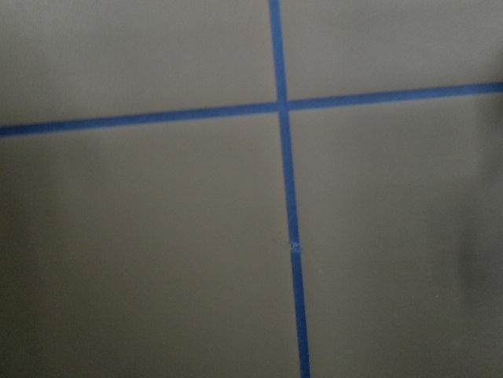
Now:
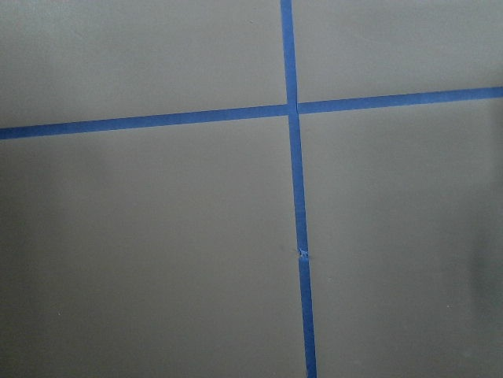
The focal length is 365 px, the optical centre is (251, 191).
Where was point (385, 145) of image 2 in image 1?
[373, 140]
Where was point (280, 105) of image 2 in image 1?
[271, 103]
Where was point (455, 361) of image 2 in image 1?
[444, 350]
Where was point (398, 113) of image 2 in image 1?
[384, 108]
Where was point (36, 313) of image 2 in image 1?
[36, 307]
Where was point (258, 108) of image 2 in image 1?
[249, 105]
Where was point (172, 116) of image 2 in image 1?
[166, 114]
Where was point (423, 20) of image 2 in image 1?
[407, 18]
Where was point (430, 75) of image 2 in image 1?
[415, 72]
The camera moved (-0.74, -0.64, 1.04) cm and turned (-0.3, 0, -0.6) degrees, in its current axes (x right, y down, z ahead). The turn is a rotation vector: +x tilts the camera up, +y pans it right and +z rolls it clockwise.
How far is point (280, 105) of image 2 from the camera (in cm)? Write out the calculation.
Match in image 1: (271, 103)
Lens distortion: small
Without the rotation = (271, 103) rotated by (0.3, 0, 0.6) degrees = (272, 101)
Disparity in x = 272 − 280 = -8 px, too small to triangulate
Estimated depth ≈ 33.3 cm
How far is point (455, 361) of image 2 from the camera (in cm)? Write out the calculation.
Match in image 1: (444, 350)
Lens distortion: small
Without the rotation = (444, 350) rotated by (0.3, 0, 0.6) degrees = (442, 350)
Disparity in x = 442 − 455 = -13 px
Pixels from centre = 442 − 251 = 191 px
Depth = (focal length × move right − pixels from centre × move ahead) / disparity = (365 × (-0.74) − 191 × 1.04) / (-13) = (-270.1 − 198.64) / (-13) = -468.74 / (-13) = 36.1 cm
